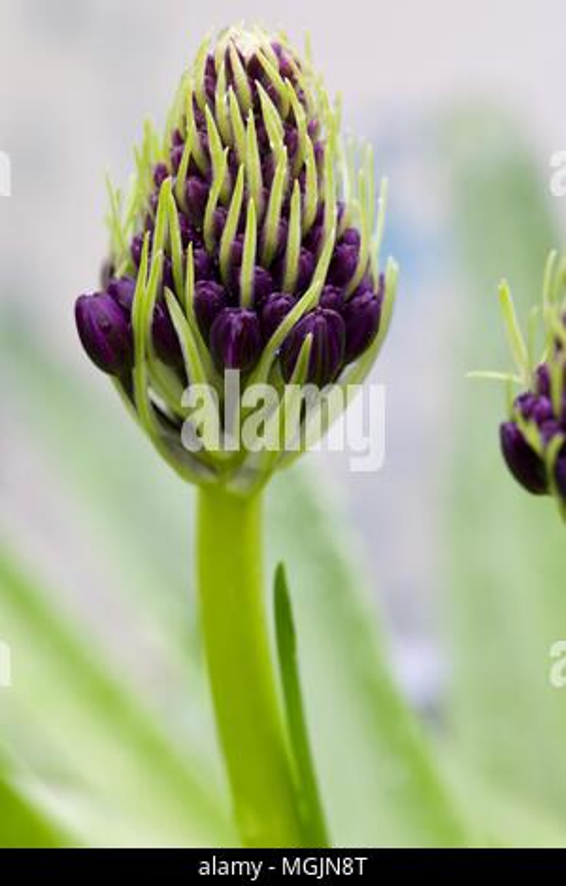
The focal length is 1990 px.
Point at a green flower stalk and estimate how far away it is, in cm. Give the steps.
Position in the image: (240, 340)
Edges: (240, 29), (251, 843)
Size in pixels = √((251 − 240)² + (843 − 29)²) = 814 px
Real size ≈ 7.8 cm
Distance = focal length × real size ÷ size in pixels = 1990 × 7.8 ÷ 814 = 19.1 cm
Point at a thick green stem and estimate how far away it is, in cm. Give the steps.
Position in the image: (242, 670)
Edges: (219, 489), (268, 843)
Size in pixels = √((268 − 219)² + (843 − 489)²) = 357 px
Real size ≈ 3.8 cm
Distance = focal length × real size ÷ size in pixels = 1990 × 3.8 ÷ 357 = 21.2 cm
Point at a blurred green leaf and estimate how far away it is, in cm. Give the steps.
Position in the image: (297, 715)
Edges: (278, 568), (316, 843)
Size in pixels = √((316 − 278)² + (843 − 568)²) = 278 px
Real size ≈ 2.9 cm
Distance = focal length × real size ÷ size in pixels = 1990 × 2.9 ÷ 278 = 20.8 cm
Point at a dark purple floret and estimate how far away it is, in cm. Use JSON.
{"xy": [104, 332], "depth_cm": 19.0}
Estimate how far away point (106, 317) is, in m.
0.190
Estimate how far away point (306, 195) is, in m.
0.187
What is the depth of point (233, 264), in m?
0.188
